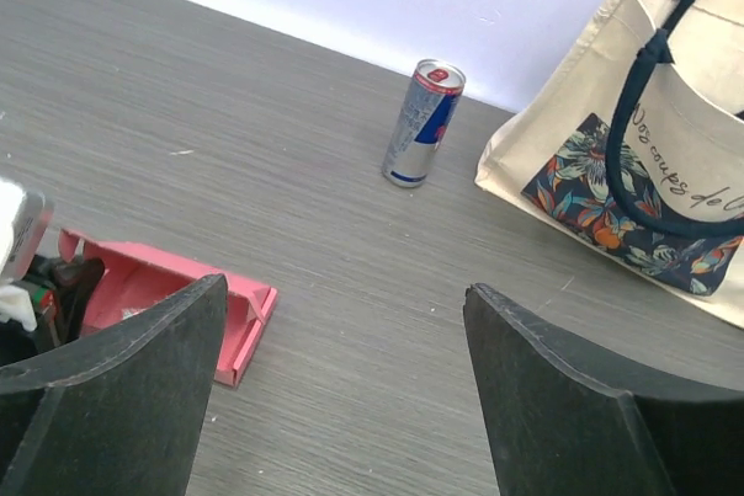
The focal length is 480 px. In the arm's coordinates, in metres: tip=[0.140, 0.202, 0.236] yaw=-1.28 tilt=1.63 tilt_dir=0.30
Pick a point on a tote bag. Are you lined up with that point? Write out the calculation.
Tote bag: pixel (622, 156)
Going straight down, the gripper lands at: (276, 493)
Offset right in the picture ~ 0.275 m
Offset up in the picture ~ 0.260 m
Picture right, in the arm's axes = (cos(yaw), sin(yaw)) = (cos(-1.28), sin(-1.28)) = (0.287, -0.958)
Picture up, in the arm's axes = (-sin(yaw), cos(yaw)) = (0.958, 0.287)
Move = offset right * picture right + offset up * picture up = 0.275 * (0.287, -0.958) + 0.260 * (0.958, 0.287) = (0.328, -0.189) m
Goal = tip + move = (0.140, 0.202) + (0.328, -0.189) = (0.468, 0.013) m
Length of the move = sqrt(0.328**2 + (-0.189)**2) = 0.379 m
Lined up (within 0.02 m)? 0.379 >= 0.02, so no
